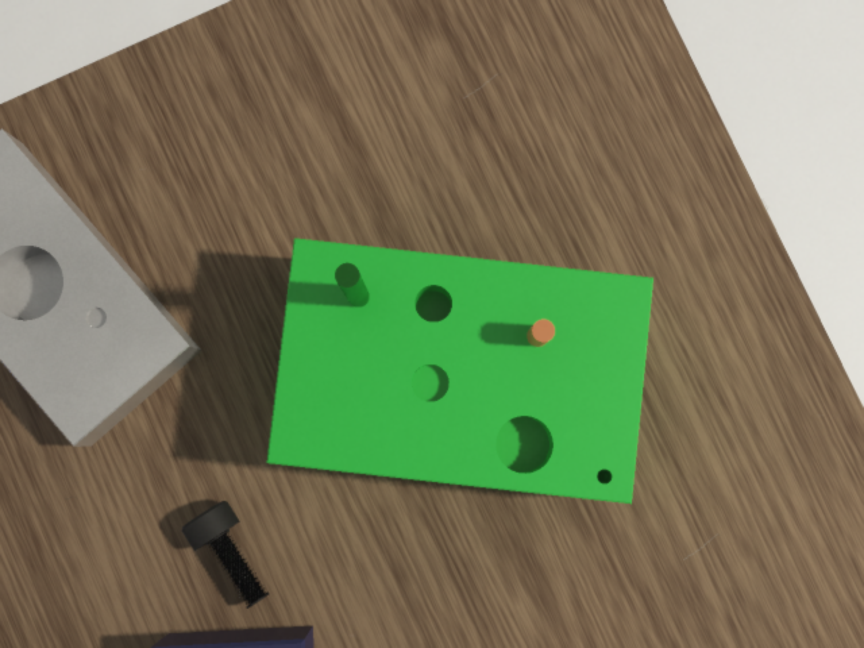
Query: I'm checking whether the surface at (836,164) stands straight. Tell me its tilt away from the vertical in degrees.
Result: approximately 90°
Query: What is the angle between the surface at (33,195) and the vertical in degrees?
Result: approximately 90°
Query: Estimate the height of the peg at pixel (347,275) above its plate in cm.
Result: approximately 6 centimeters
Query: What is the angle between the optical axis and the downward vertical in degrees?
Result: approximately 5°
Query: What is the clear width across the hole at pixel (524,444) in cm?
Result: approximately 2 centimeters
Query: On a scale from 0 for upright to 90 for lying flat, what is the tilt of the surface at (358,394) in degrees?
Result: approximately 90°
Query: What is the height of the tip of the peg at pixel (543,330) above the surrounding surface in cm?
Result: approximately 2 centimeters
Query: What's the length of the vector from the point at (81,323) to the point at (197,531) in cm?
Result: approximately 8 centimeters
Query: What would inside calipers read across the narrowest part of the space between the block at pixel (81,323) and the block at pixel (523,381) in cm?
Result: approximately 4 centimeters
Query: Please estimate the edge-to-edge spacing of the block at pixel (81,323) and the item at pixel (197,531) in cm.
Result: approximately 5 centimeters
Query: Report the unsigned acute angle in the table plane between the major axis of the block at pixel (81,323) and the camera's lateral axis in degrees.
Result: approximately 49°
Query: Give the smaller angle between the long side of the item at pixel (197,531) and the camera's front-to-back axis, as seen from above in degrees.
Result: approximately 33°
